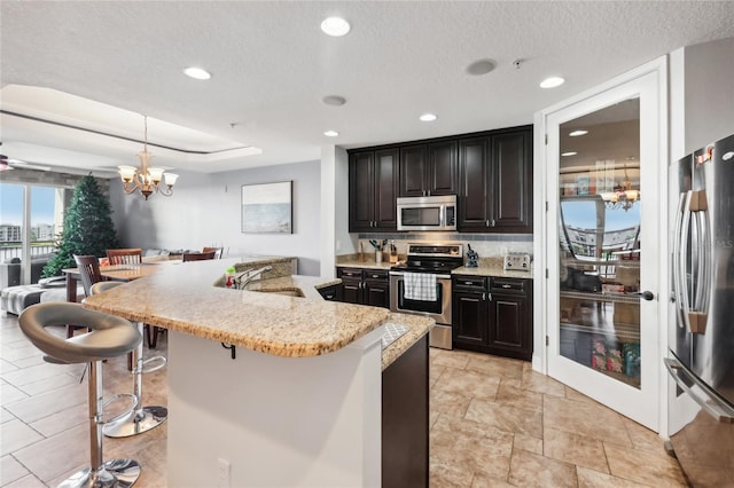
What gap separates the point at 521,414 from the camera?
244 cm

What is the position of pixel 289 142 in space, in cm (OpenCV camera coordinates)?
(-97, -128, 416)

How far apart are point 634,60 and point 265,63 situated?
2.42 m

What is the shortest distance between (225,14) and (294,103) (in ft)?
3.95

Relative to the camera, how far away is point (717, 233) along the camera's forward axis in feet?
4.87

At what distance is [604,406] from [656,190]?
5.37 feet

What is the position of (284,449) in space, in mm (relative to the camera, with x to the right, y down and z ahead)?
(-290, 729, 1171)

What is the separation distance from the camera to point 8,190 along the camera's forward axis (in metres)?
6.45

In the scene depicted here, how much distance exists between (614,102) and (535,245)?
1.31 meters

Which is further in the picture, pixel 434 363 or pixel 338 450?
pixel 434 363

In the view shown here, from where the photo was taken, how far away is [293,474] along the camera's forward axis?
116 centimetres

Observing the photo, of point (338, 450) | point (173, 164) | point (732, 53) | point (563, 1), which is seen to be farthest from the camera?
point (173, 164)

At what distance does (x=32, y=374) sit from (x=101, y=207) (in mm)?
5138

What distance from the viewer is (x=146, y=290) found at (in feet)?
5.00

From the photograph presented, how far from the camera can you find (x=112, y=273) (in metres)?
3.77

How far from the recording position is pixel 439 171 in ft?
13.3

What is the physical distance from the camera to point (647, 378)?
227cm

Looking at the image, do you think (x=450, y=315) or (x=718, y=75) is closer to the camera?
(x=718, y=75)

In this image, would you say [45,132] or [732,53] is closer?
[732,53]

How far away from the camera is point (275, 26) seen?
1.80 metres

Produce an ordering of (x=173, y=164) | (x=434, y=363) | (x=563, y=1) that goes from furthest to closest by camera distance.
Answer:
(x=173, y=164), (x=434, y=363), (x=563, y=1)

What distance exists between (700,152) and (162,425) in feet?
11.7

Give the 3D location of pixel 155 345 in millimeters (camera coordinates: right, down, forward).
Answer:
(-2448, 1174, 3826)
